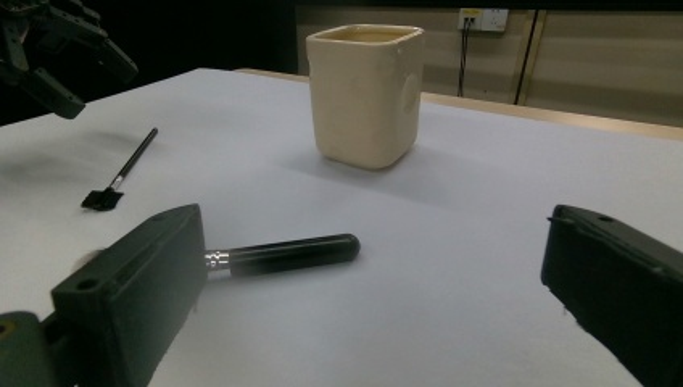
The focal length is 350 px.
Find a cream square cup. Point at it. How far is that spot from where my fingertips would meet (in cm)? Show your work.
Where the fingertips would meet: at (368, 213), depth ~ 11.2 cm
Cream square cup: at (363, 55), depth ~ 25.6 cm
Ahead = object depth - fingertip depth = 25.6 - 11.2 = 14.4 cm
Right of the fingertips ~ 0.7 cm
Down from the fingertips ~ -10.7 cm
Distance = sqrt(ahead**2 + right**2 + down**2) = sqrt(14.4**2 + 0.7**2 + (-10.7)**2) = 18.0 cm
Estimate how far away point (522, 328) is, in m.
0.175
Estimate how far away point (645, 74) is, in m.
1.157
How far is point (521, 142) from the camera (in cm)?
34.6
